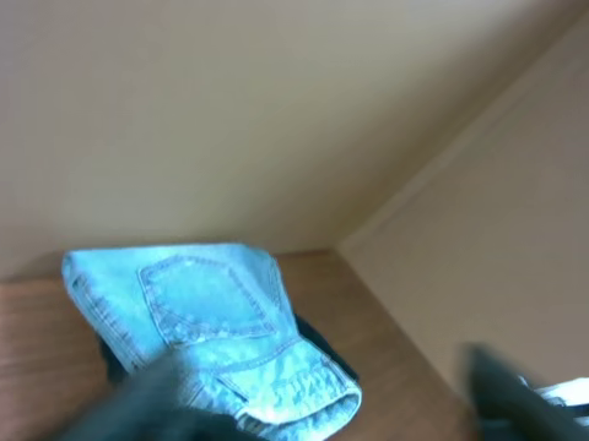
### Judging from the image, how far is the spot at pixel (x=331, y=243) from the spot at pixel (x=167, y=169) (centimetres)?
That's roughly 44.8 centimetres.

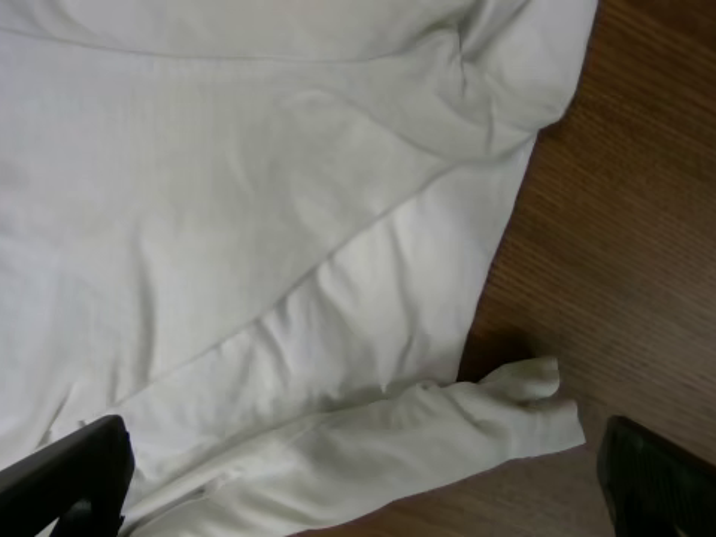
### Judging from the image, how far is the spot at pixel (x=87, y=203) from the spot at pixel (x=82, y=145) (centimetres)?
That's roughly 1.9 centimetres.

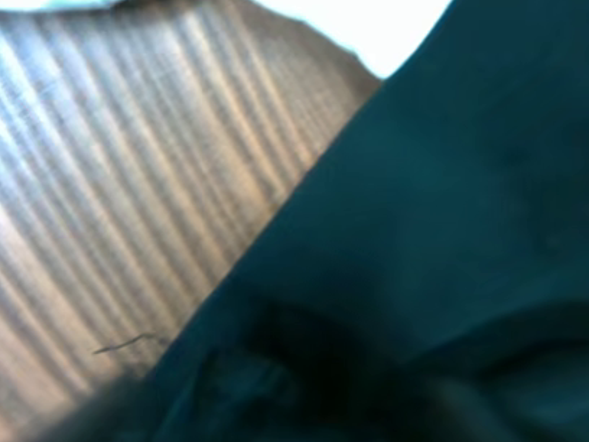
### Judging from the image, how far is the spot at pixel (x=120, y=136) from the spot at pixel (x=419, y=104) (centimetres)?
That's roughly 8.0 centimetres.

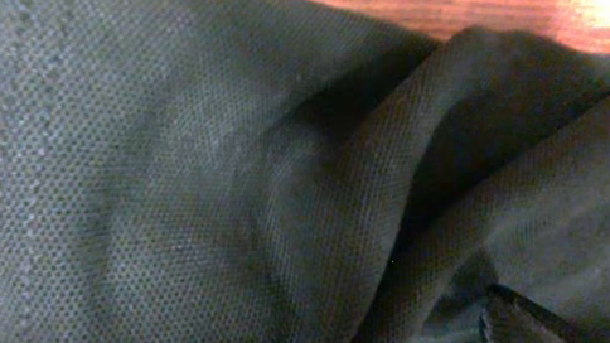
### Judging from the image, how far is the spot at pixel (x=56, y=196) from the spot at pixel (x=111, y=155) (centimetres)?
That's roughly 1.0 centimetres.

